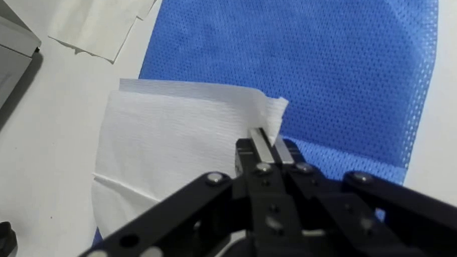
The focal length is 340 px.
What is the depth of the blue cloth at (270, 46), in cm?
30.4
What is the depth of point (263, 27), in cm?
31.7
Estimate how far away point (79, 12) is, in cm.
46.1
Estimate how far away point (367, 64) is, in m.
0.260
